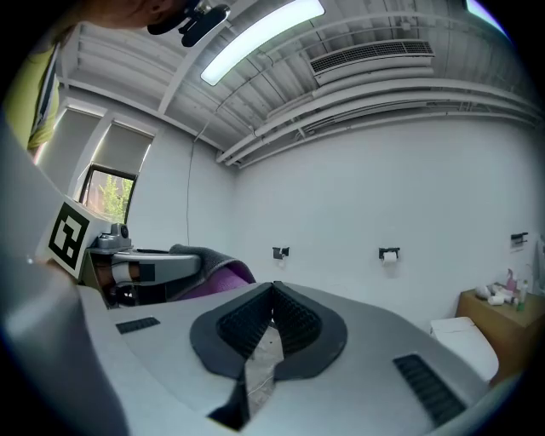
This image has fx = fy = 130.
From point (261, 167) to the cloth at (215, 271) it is 6.9 ft.
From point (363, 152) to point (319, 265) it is 4.3 ft.
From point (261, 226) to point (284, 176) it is 2.5 ft.
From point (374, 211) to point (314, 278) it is 2.9 ft.
